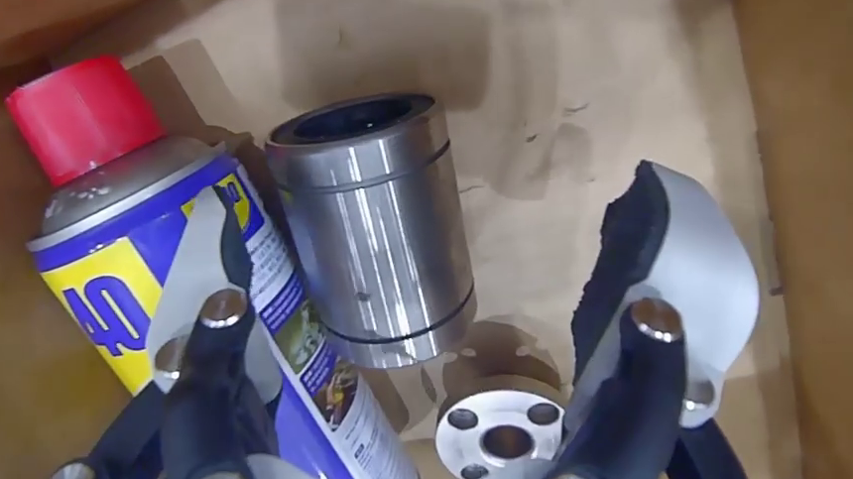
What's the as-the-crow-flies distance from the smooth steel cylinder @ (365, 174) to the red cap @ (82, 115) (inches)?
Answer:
Approximately 3.2 inches.
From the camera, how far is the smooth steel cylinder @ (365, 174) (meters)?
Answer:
It's roughly 0.114 meters from the lens.
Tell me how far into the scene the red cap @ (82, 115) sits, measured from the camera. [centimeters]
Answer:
The red cap @ (82, 115) sits about 12.7 centimeters away.
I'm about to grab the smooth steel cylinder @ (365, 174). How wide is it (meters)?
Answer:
Around 0.046 meters, I'd say.
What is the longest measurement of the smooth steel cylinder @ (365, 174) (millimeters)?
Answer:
77 millimeters end to end.
